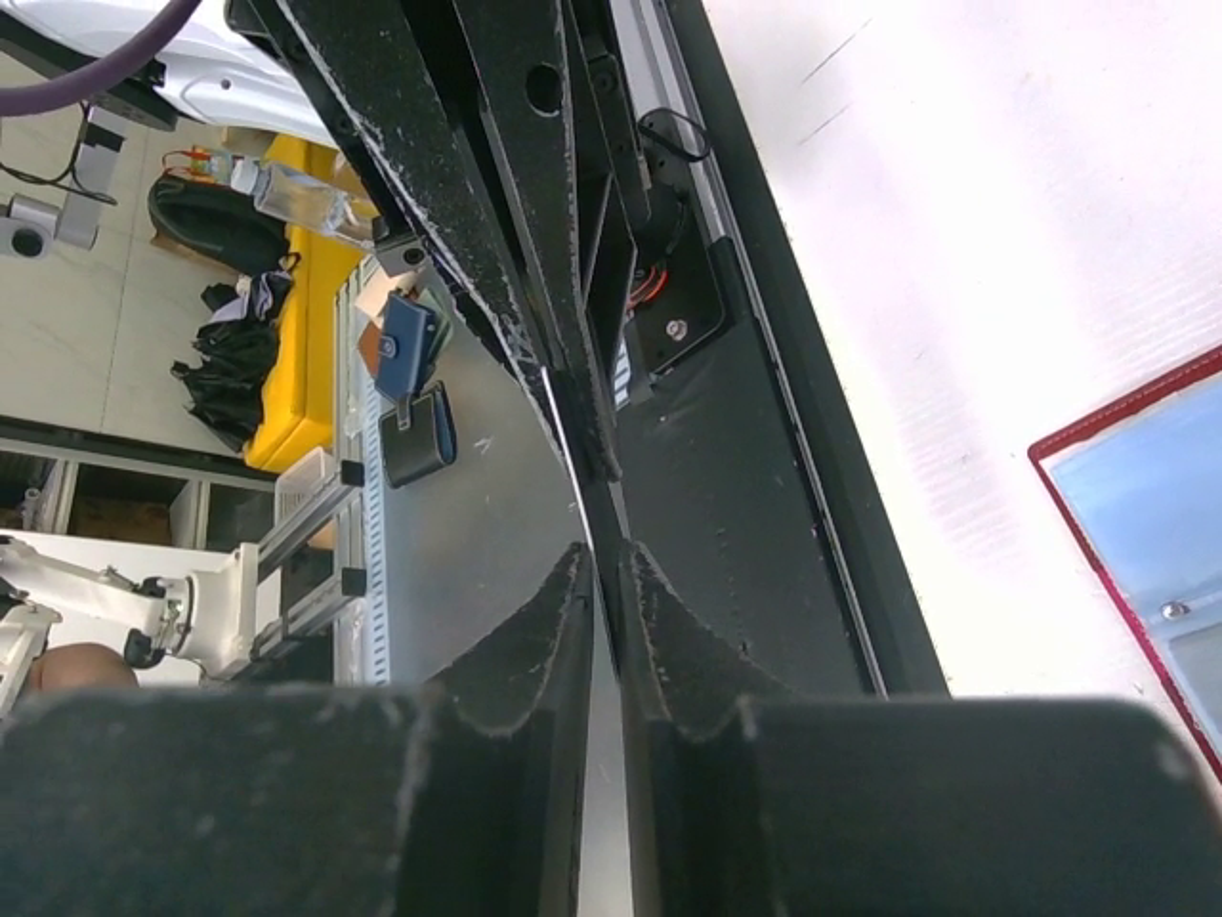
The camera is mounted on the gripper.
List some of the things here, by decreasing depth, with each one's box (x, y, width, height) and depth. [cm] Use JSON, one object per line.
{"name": "black bag", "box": [172, 271, 120, 182], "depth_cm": 240.3}
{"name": "black bag", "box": [147, 176, 141, 99], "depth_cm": 239.6}
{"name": "yellow box", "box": [244, 136, 119, 336], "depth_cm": 226.9}
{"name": "clear plastic bottle", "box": [229, 160, 147, 90], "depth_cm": 78.1}
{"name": "blue wallet", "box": [374, 292, 65, 109], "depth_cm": 71.1}
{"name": "black wallet", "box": [380, 382, 76, 105], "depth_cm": 68.5}

